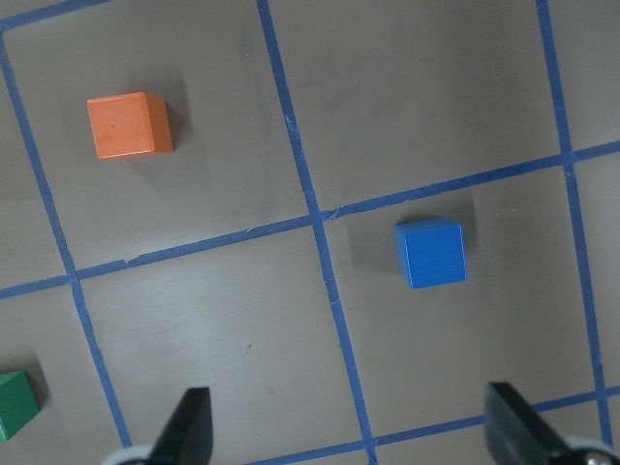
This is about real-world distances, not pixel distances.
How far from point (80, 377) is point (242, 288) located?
19.5cm

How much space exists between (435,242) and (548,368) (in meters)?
0.196

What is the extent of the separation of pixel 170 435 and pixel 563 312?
425mm

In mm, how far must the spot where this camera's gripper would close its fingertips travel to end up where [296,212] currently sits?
279

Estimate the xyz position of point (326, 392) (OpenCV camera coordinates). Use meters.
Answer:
(0.011, 0.166, 0.455)

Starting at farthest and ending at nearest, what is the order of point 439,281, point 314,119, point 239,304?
point 239,304, point 314,119, point 439,281

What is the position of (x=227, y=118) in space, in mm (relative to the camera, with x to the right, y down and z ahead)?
(-82, -102, 413)

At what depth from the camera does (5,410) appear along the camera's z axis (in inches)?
16.62

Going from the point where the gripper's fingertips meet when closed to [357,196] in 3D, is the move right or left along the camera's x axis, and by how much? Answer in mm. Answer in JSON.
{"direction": "right", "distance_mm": 29}

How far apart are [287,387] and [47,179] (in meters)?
0.309

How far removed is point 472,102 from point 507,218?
0.113 m

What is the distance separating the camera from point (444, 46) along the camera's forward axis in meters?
0.398

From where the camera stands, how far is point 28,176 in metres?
0.427

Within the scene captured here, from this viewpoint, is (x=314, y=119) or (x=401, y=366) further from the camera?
(x=401, y=366)

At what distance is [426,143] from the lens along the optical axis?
41.3 cm

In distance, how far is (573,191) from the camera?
16.38 inches

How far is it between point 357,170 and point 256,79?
124 millimetres

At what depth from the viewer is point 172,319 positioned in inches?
17.58

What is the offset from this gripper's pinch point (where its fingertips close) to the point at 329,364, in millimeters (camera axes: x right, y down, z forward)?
(3, 76, 290)

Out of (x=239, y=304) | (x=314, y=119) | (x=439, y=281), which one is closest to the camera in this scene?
(x=439, y=281)

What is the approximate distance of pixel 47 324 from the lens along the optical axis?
45.1 cm

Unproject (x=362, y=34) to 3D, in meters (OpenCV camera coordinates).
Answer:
(0.042, -0.174, 0.398)

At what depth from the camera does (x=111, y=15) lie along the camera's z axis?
0.401m

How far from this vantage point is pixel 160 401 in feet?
1.513

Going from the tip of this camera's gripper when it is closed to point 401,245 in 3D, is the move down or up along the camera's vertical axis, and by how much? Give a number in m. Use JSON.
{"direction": "up", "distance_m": 0.046}

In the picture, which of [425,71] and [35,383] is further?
[35,383]
